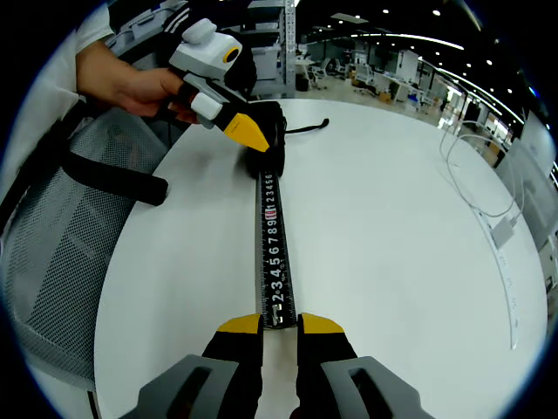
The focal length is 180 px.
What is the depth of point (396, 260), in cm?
15.7
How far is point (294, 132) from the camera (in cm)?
30.1
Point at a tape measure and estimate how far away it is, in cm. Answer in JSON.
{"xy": [275, 307], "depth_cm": 11.4}
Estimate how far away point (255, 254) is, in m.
0.165
